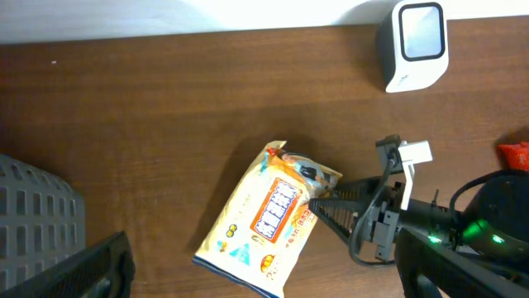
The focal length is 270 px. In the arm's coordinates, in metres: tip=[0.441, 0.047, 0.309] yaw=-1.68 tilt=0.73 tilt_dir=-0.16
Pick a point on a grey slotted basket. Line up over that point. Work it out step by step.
Grey slotted basket: at (41, 203)
Spot straight below the gripper: (255, 229)
Error right in the picture ≈ -0.245 m
Error up in the picture ≈ 0.026 m
Picture right, in the arm's axes = (cos(yaw), sin(yaw)) = (cos(-1.68), sin(-1.68)) = (-0.109, -0.994)
Picture up, in the arm's axes = (-sin(yaw), cos(yaw)) = (0.994, -0.109)
Move = error right × picture right + error up × picture up = -0.245 × (-0.109, -0.994) + 0.026 × (0.994, -0.109) = (0.053, 0.241) m
New position = tip + move = (0.441, 0.047) + (0.053, 0.241) = (0.494, 0.288) m
Distance to move = √(0.053² + 0.241²) = 0.247 m
Lined up already (within 0.02 m)? 0.247 ≥ 0.02, so no
